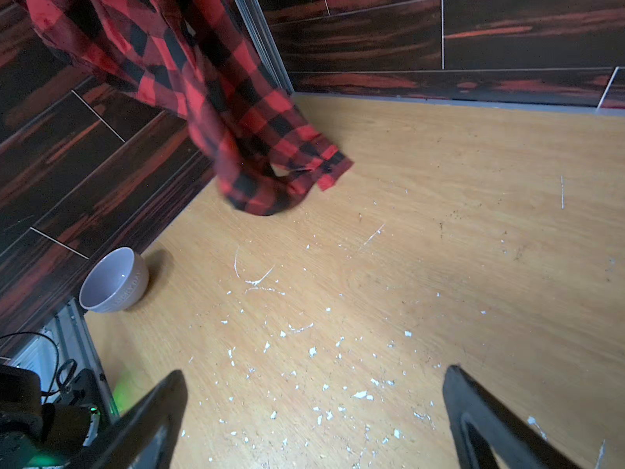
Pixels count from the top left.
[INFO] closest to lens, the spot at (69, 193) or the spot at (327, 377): the spot at (327, 377)
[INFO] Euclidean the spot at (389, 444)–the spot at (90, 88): 27.7 inches
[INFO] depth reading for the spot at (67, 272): 22.0 inches
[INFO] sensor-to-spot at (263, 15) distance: 24.7 inches
